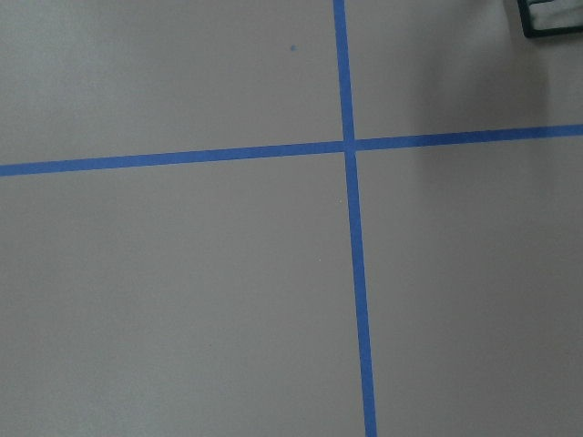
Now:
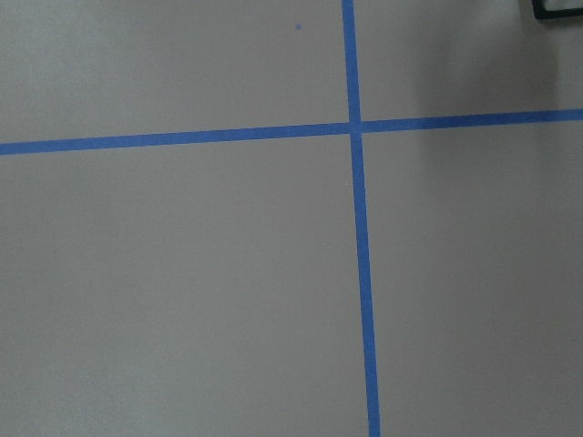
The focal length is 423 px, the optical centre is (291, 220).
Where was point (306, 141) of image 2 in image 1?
[301, 160]
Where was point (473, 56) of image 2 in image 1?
[464, 75]
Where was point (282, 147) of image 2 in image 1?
[278, 166]
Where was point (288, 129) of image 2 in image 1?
[283, 148]
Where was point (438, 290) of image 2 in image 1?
[433, 305]
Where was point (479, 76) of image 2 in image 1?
[471, 93]
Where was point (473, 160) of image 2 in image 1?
[466, 177]
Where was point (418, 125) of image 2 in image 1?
[411, 142]
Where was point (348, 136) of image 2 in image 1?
[342, 154]
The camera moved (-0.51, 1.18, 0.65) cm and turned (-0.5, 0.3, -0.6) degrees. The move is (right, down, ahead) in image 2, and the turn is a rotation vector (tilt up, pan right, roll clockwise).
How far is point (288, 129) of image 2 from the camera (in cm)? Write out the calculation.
Match in image 1: (283, 148)
Lens distortion: small
Without the rotation = (283, 148) rotated by (0.5, -0.3, 0.6) degrees = (282, 144)
Parallax in y = 144 - 129 = 15 px
Pixels from centre = 144 - 220 = -76 px
Depth = (focal length * move down - pixels from centre * move ahead) / parallax = (423 * 1.18 - (-76) * 0.65) / 15 = (499.14 - (-49.4)) / 15 = 548.54 / 15 = 36.6 cm
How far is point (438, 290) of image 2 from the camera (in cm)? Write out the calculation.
Match in image 1: (433, 305)
Lens distortion: small
Without the rotation = (433, 305) rotated by (0.5, -0.3, 0.6) degrees = (429, 302)
Parallax in y = 302 - 290 = 12 px
Pixels from centre = 302 - 220 = 82 px
Depth = (focal length * move down - pixels from centre * move ahead) / parallax = (423 * 1.18 - 82 * 0.65) / 12 = (499.14 - 53.3) / 12 = 445.84 / 12 = 37.2 cm
